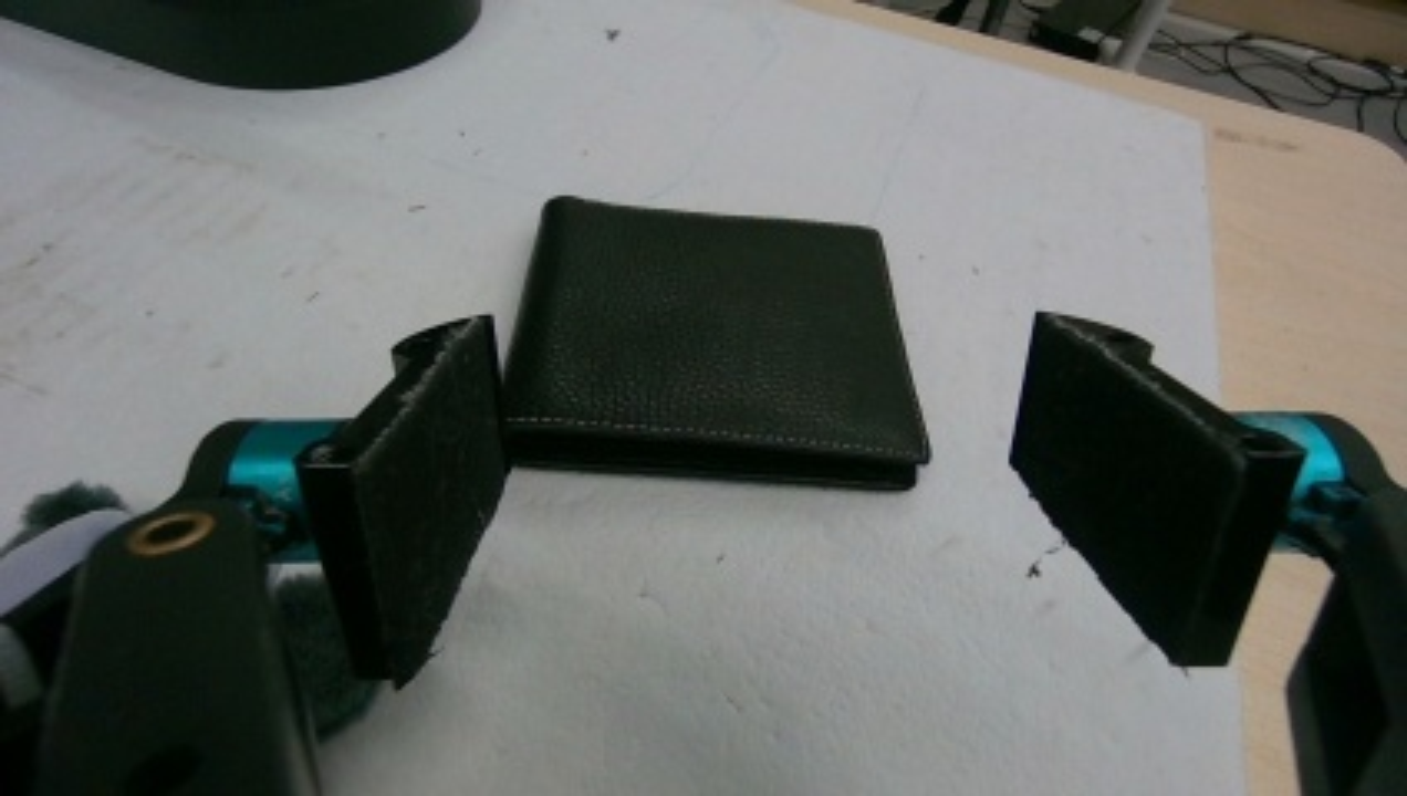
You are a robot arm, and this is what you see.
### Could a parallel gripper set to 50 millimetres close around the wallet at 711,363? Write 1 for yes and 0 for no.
0

